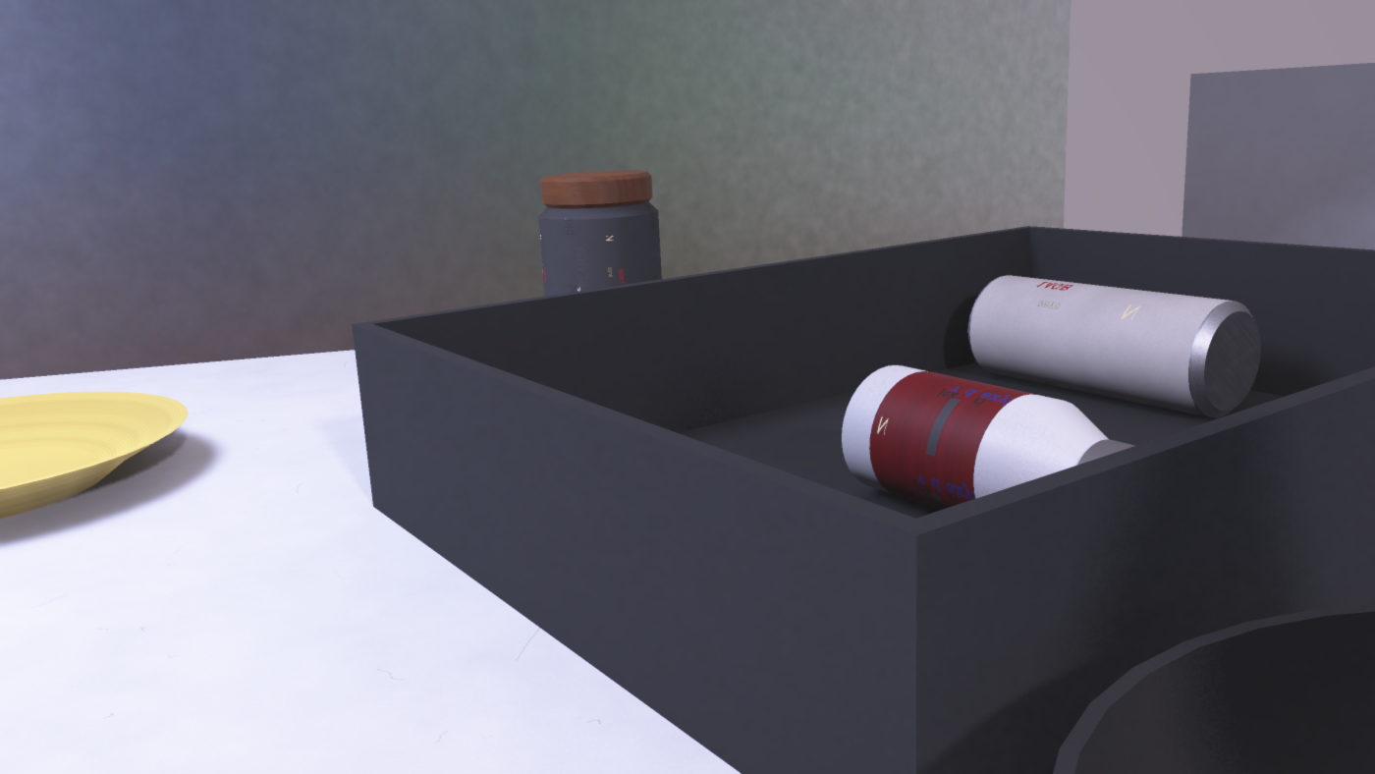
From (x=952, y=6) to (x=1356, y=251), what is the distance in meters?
4.27

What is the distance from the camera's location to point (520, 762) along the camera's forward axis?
27.4 cm

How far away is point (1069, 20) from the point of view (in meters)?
5.00

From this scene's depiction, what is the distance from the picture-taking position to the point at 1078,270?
632mm

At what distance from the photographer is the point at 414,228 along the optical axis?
10.241 feet

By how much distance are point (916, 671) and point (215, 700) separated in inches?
7.91

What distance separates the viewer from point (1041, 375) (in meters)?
0.57

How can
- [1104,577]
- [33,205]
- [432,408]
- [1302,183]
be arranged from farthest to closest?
[33,205]
[1302,183]
[432,408]
[1104,577]

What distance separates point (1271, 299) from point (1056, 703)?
0.39m

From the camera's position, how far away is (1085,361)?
54.3 centimetres

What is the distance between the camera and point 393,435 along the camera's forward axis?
42.6 centimetres

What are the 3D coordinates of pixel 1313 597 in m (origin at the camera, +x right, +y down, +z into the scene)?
(0.161, 0.054, 0.294)

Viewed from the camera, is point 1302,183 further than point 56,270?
No

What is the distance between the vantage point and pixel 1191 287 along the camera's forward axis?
578 mm

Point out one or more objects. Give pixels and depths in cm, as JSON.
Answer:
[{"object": "can", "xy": [1118, 343], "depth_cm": 52.7}]

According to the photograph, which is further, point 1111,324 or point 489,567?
point 1111,324

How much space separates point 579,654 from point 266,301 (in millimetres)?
2777

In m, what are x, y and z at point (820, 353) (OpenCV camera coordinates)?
(0.067, -0.017, 0.578)
